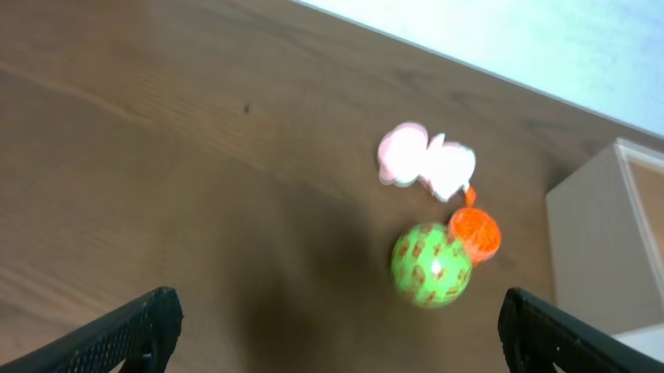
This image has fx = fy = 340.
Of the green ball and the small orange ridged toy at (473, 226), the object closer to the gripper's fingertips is the green ball.
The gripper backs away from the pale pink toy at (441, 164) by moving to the left.
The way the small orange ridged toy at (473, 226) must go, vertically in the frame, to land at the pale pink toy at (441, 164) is up.
